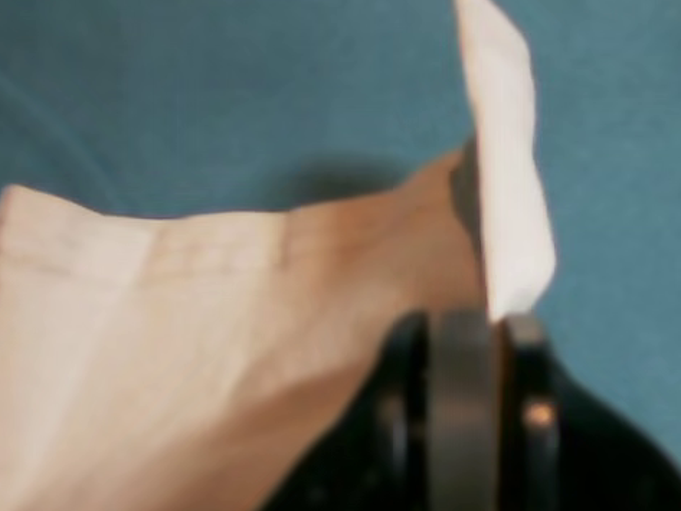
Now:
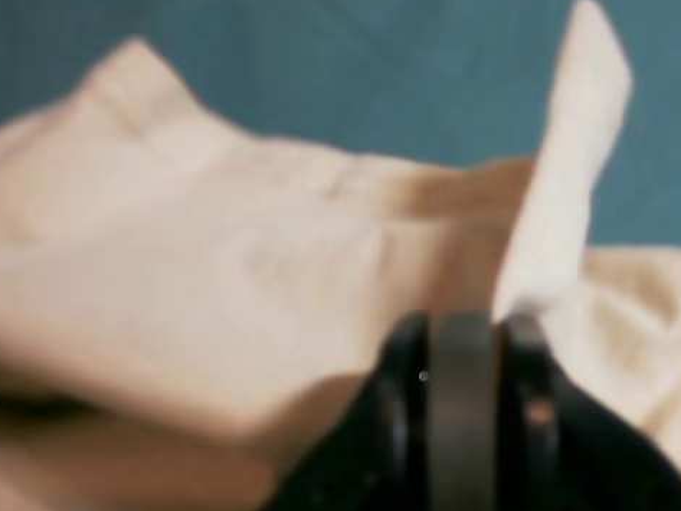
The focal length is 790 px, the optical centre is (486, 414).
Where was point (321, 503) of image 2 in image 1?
on the gripper
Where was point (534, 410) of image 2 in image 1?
on the gripper
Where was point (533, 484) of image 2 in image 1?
on the gripper
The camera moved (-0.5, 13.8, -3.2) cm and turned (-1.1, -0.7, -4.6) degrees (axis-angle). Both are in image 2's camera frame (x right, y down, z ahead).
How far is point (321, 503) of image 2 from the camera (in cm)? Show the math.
Same point in image 1: it moves with the camera, so can't triangulate
Depth by eye ≈ 8.2 cm
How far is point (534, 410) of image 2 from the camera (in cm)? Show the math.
Same point in image 1: it moves with the camera, so can't triangulate
Depth by eye ≈ 9.3 cm
